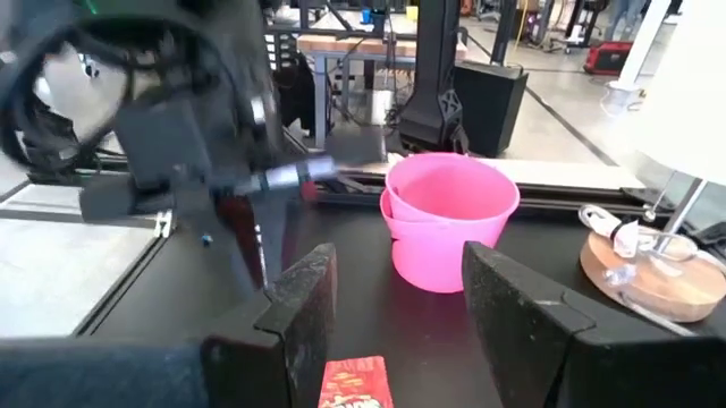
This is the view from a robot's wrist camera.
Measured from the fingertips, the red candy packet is 25.9 centimeters away.
